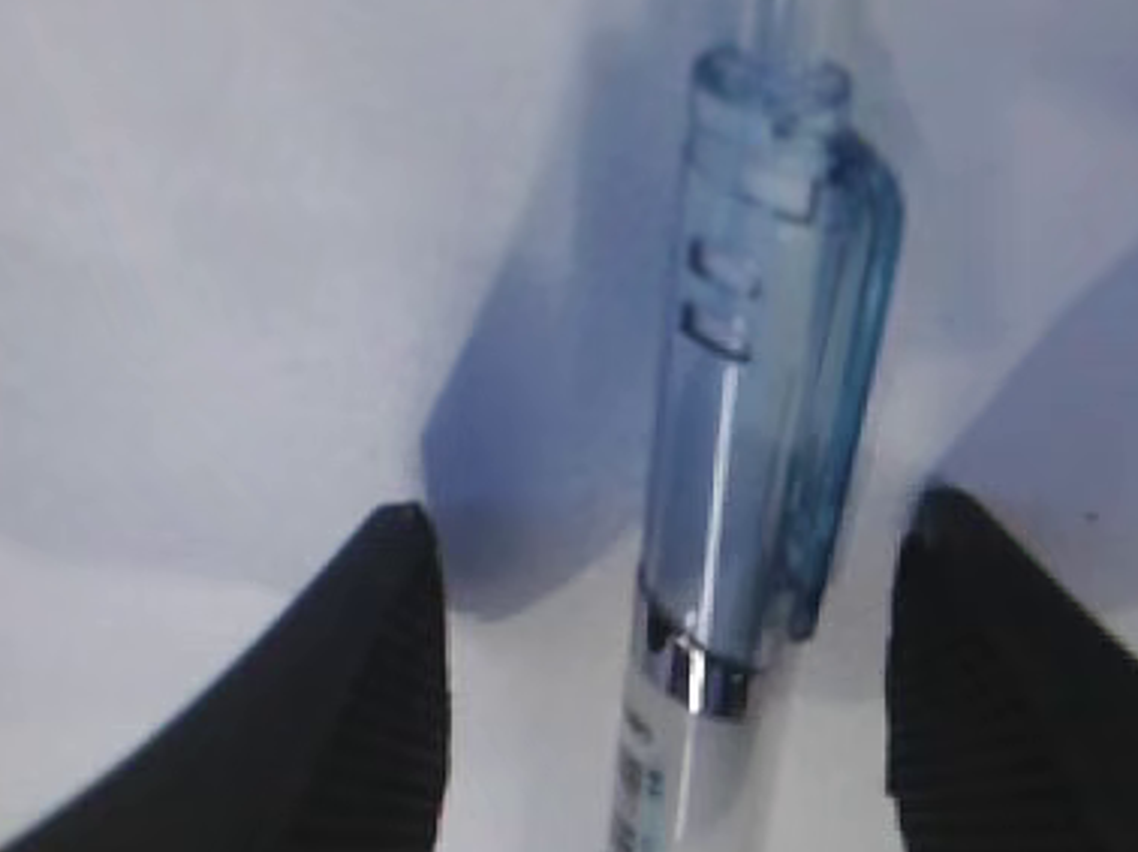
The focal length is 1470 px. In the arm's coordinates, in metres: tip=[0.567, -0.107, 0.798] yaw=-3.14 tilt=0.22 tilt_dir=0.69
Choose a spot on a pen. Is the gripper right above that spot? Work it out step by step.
Pen: pixel (790, 206)
Going straight down, the gripper lands at: (657, 541)
Error right in the image: about 0.009 m
Error up in the image: about 0.036 m
Image right, in the arm's axes = (cos(yaw), sin(yaw)) = (cos(-3.14), sin(-3.14)) = (-1.000, -0.002)
Image up, in the arm's axes = (-sin(yaw), cos(yaw)) = (0.002, -1.000)
Move = error right * image right + error up * image up = 0.009 * (-1.000, -0.002) + 0.036 * (0.002, -1.000) = (-0.009, -0.036) m
New position = tip + move = (0.567, -0.107) + (-0.009, -0.036) = (0.558, -0.143) m
Distance to move = sqrt((-0.009)^2 + (-0.036)^2) = 0.037 m
Lined up (within 0.02 m)? 0.037 >= 0.02, so no
